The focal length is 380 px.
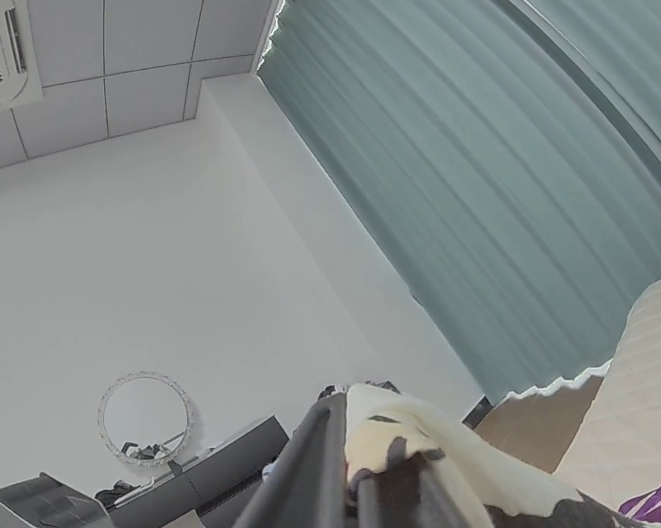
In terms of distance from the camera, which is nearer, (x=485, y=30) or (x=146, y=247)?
(x=485, y=30)

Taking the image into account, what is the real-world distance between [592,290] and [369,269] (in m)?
1.242

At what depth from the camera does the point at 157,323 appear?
6.972ft

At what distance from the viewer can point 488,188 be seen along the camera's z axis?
5.612 feet

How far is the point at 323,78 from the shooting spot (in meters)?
2.218

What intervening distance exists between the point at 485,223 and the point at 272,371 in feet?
4.741

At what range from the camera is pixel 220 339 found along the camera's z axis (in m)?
2.223

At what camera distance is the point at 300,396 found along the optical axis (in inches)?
88.50

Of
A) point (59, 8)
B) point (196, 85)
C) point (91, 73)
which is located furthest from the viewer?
point (196, 85)

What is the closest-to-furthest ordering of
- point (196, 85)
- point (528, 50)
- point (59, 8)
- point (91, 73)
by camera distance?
point (528, 50), point (59, 8), point (91, 73), point (196, 85)

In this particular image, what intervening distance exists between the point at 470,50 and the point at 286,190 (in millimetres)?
1365

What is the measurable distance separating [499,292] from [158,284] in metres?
1.926

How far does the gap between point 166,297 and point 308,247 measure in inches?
35.17

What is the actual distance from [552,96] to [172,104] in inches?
97.27

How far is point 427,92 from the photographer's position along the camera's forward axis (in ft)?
5.636

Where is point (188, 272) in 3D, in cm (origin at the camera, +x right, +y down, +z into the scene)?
(-87.4, 6.5, 231.4)

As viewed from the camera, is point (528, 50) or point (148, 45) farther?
point (148, 45)

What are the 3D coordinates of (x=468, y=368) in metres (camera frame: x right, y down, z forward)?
(0.844, 0.661, 2.295)

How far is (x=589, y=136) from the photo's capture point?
4.079 feet

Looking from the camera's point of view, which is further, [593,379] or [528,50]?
[593,379]

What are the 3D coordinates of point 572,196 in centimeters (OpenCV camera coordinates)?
(100.5, -25.3, 141.4)

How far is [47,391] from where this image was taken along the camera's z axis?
5.738 ft

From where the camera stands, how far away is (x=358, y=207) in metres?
2.455
